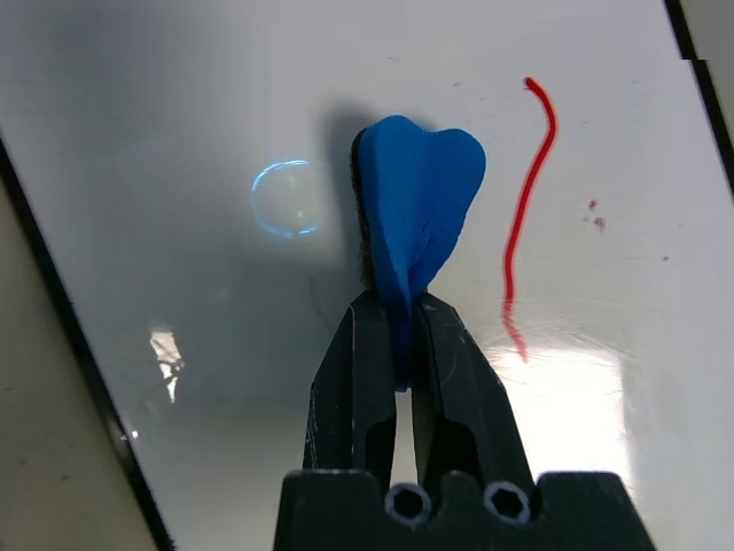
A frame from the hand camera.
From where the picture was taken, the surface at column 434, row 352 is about 92 millimeters away.
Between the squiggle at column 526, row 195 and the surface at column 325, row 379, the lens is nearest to the surface at column 325, row 379.
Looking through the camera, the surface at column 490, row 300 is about 141 millimeters away.
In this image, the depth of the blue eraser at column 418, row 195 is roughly 120 millimeters.
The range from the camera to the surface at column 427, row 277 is 119 millimeters.
